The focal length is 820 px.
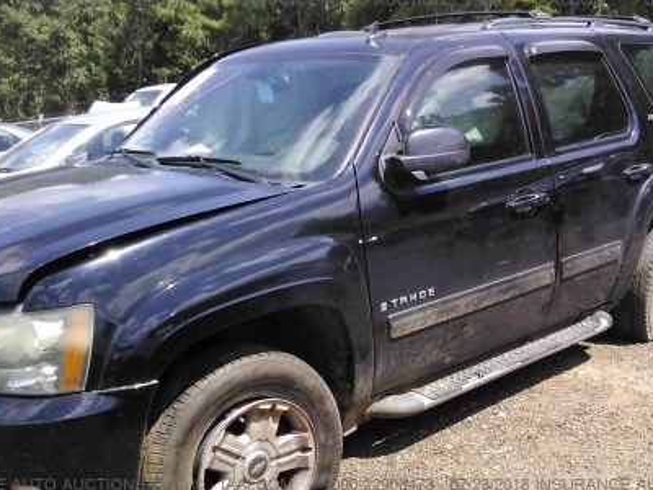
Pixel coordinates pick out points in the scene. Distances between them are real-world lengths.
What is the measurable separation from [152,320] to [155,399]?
0.32 metres

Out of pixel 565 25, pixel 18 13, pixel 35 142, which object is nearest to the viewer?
pixel 565 25

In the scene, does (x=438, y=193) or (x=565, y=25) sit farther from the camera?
(x=565, y=25)

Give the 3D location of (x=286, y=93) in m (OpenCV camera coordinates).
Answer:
(-0.19, -0.71, 3.90)

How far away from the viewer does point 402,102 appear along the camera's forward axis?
363 centimetres

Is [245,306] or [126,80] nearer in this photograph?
[245,306]

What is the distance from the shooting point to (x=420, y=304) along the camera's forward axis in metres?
3.60

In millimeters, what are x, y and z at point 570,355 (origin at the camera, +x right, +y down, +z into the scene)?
(1556, 704, 5191)

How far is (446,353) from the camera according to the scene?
12.5 ft

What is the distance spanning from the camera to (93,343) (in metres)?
2.67

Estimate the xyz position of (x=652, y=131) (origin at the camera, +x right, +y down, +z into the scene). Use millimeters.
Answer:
(1932, -670, 4899)

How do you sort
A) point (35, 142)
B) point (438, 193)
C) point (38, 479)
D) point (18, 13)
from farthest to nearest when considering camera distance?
point (18, 13)
point (35, 142)
point (438, 193)
point (38, 479)

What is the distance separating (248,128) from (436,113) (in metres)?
0.87

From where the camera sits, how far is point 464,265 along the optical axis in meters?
3.77

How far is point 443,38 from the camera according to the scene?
3.96m

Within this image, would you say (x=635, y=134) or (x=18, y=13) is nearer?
(x=635, y=134)

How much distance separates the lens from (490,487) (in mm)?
3601

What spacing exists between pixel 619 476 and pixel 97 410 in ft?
7.79

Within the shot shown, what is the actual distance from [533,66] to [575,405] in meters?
1.82

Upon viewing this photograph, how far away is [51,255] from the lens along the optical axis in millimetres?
2768

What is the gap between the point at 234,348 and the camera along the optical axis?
10.1ft

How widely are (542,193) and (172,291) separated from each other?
212 cm

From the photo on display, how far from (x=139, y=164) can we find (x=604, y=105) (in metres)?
2.62
